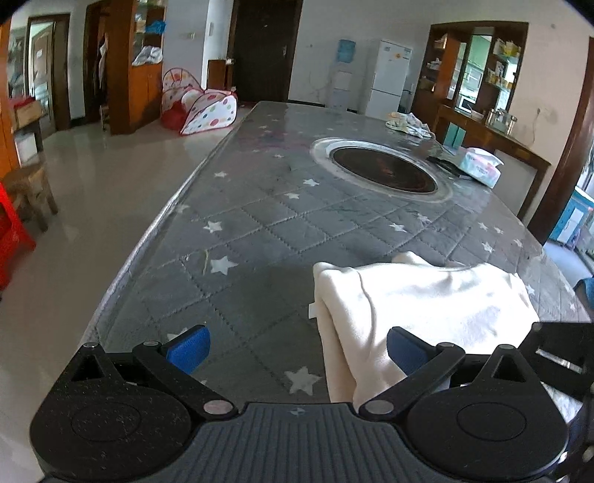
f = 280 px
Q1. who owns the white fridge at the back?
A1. can't tell from the photo.

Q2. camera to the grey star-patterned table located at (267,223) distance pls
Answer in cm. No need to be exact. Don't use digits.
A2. Thirty-one centimetres.

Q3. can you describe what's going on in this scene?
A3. a gripper with blue pads is over a big table with a grey, star-patterned cover, and a piece of white fabric lies on it near the gripper. the table also has a dark round panel set into it and a few items toward the far end. behind it is a room with a shiny floor, a white fridge, wooden cabinets and a red and white play tent.

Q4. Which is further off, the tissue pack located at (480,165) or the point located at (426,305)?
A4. The tissue pack.

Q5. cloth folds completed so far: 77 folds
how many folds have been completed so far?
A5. 77 folds have been completed so far.

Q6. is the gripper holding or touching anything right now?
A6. it doesn't look like it's gripping anything, though its right side is right by the white fabric and might be touching it.

